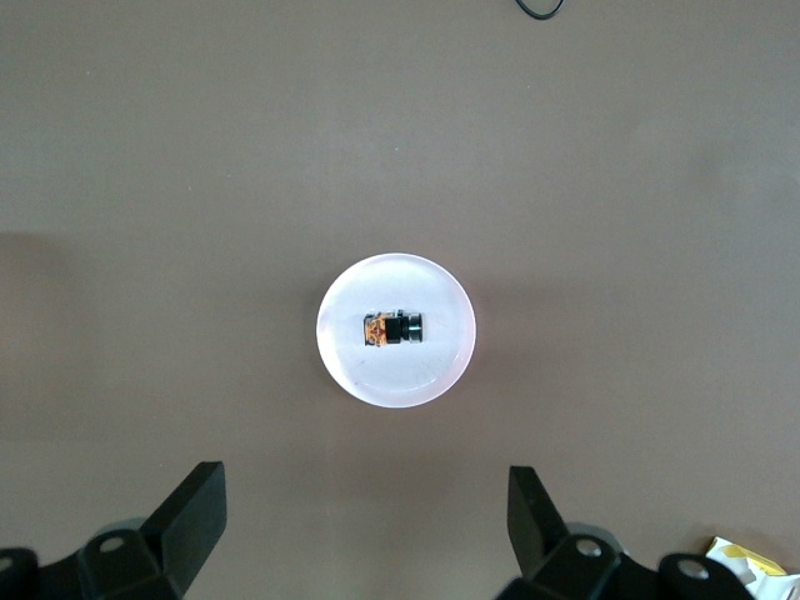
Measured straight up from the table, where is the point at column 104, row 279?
0.0 in
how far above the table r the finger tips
16.4 in
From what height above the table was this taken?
22.4 in
